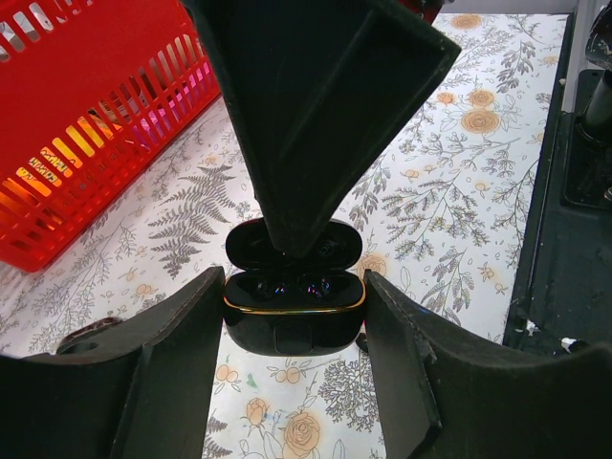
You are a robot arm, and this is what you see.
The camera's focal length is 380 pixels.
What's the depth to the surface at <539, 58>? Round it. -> 46 centimetres
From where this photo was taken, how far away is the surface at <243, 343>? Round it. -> 14 centimetres
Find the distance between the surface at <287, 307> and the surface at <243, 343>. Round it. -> 2 centimetres
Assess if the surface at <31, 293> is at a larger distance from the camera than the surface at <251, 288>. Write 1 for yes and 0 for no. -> 1
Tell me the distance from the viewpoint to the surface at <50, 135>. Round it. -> 37 centimetres
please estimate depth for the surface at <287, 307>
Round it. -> 13 centimetres
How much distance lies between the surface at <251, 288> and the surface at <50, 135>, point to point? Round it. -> 34 centimetres
